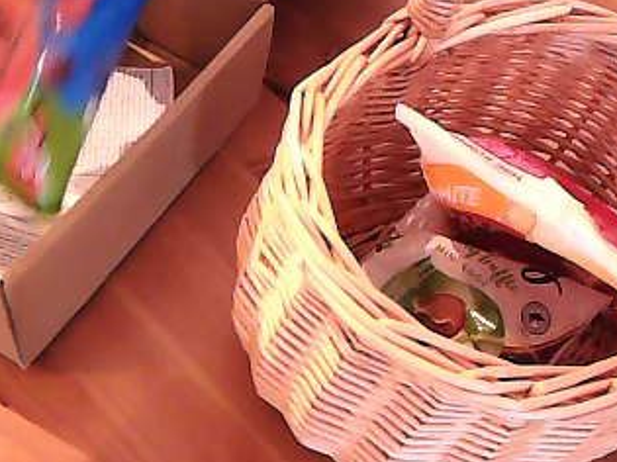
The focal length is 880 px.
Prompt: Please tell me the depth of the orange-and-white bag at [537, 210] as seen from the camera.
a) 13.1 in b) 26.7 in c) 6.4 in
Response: a

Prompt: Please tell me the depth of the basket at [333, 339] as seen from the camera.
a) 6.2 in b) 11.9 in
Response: b

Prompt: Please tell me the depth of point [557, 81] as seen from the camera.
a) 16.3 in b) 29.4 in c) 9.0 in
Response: a

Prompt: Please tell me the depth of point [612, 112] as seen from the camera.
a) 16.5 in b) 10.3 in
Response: a

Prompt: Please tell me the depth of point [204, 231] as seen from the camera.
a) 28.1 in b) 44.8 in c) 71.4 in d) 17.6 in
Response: d

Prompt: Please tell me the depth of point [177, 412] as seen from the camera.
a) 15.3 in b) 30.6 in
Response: a

